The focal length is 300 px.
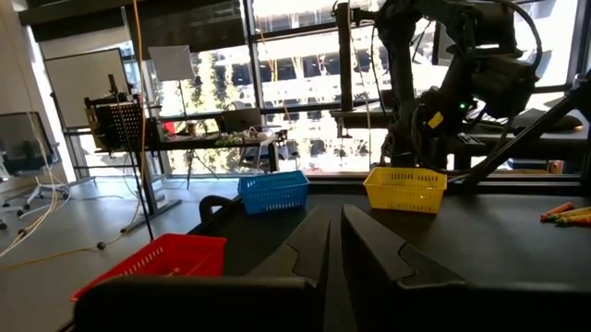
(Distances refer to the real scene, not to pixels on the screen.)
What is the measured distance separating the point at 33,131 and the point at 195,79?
2.018m

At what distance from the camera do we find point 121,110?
2.139 meters

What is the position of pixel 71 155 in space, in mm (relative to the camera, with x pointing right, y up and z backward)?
(-2940, 174, -3836)

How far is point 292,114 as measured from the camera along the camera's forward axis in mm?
3299

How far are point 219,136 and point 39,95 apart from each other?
125.51 inches

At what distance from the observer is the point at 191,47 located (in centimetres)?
337.7

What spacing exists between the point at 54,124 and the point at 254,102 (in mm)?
2713

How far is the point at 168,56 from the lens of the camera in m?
3.326

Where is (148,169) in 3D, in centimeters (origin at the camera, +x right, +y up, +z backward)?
(-140.9, -0.4, -279.5)

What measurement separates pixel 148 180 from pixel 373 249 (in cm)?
310.4

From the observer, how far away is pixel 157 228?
2.674 m

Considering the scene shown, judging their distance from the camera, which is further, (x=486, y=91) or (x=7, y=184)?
(x=7, y=184)

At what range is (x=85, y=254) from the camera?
2322mm

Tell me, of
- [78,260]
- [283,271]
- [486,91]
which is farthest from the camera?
[78,260]

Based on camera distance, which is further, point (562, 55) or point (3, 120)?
point (3, 120)

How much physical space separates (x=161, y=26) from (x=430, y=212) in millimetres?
3752

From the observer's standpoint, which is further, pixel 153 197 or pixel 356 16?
pixel 153 197

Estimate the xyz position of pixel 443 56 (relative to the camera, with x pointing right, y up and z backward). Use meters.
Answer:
(0.406, 0.313, -0.827)

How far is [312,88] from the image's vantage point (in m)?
3.187

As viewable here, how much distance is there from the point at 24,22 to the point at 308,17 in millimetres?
3513

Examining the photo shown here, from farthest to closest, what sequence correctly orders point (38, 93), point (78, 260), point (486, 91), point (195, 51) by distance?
point (38, 93)
point (195, 51)
point (78, 260)
point (486, 91)

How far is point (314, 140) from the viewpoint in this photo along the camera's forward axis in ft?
10.820

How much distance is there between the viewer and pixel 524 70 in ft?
1.401
